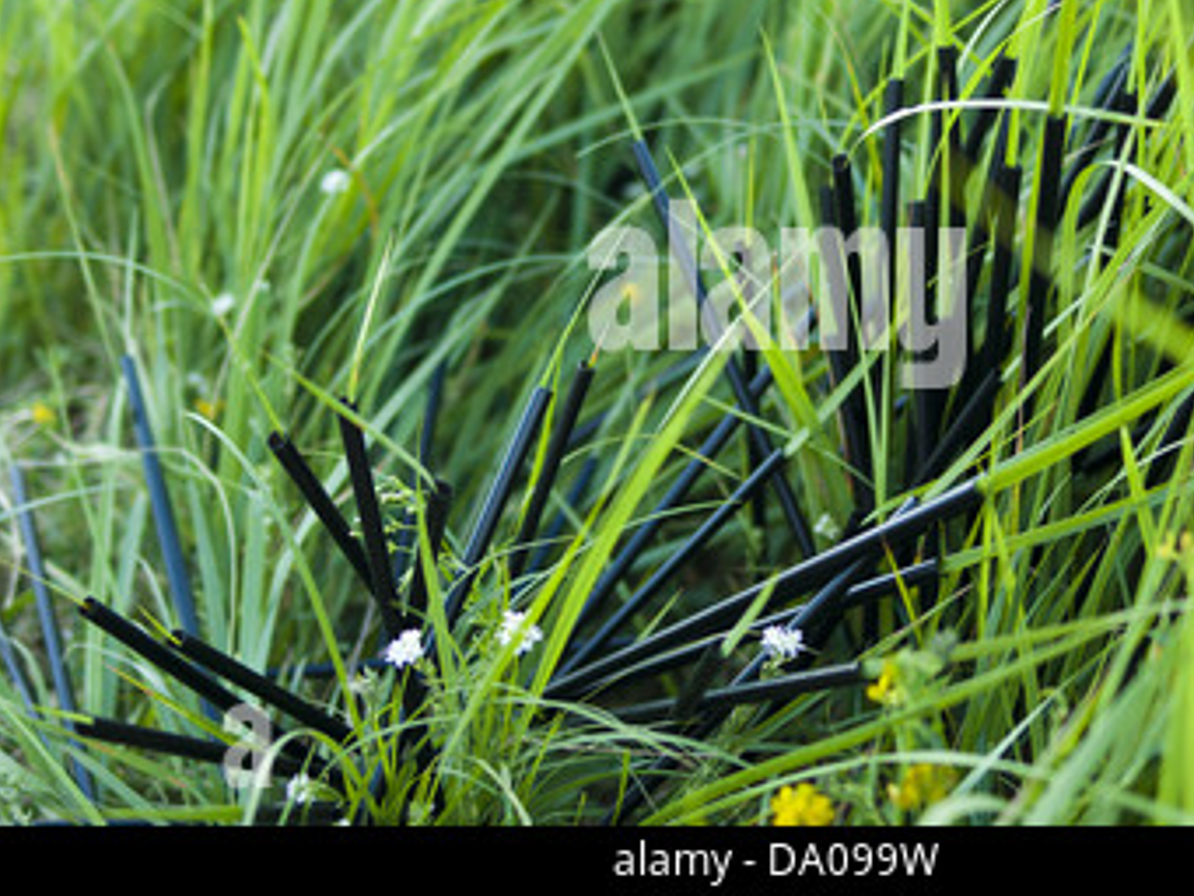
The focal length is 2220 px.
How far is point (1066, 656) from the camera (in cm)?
99.0
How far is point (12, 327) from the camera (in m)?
1.384
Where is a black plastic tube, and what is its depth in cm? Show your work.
Position in the image: (782, 586)
Edges: (551, 694), (982, 491)
Size in the image = √((982 − 551)² + (694 − 491)²) = 476 px
True size ≈ 21.0 cm
Depth = focal length × true size ÷ size in the image = 2220 × 21.0 ÷ 476 = 97.9 cm
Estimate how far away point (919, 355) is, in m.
1.034
